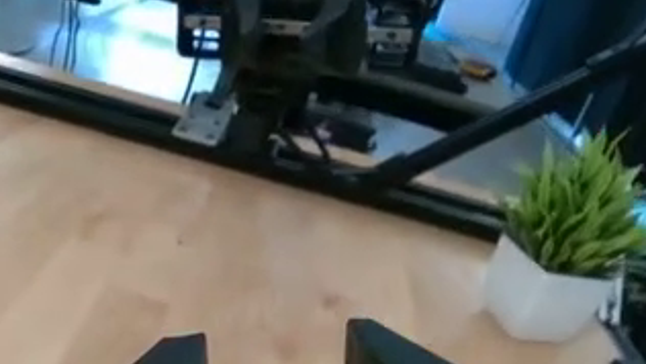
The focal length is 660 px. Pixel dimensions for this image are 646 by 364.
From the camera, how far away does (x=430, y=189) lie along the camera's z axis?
30.67 inches

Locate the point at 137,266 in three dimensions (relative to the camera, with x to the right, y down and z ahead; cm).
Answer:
(-14.0, 6.4, 48.2)

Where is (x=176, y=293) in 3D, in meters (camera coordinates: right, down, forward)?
(-0.107, 0.081, 0.468)

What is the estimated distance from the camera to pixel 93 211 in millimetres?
536

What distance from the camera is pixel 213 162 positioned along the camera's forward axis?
0.717m

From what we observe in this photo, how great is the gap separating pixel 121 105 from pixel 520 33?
446.8 cm

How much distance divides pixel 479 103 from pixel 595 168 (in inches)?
18.81

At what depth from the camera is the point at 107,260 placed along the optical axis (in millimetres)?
478

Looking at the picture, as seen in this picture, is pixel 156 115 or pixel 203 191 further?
pixel 156 115

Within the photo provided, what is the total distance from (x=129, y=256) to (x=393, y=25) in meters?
0.264

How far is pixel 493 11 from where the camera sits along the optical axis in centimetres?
488.3

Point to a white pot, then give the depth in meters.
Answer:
[540, 287], 0.552 meters

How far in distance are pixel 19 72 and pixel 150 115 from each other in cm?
16.8

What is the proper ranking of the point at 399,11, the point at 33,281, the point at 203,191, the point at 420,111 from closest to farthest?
the point at 33,281
the point at 399,11
the point at 203,191
the point at 420,111

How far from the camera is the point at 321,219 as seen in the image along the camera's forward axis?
2.190 ft

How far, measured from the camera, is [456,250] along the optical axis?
0.699 metres

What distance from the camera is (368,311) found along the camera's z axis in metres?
0.531

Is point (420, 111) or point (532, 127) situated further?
point (420, 111)
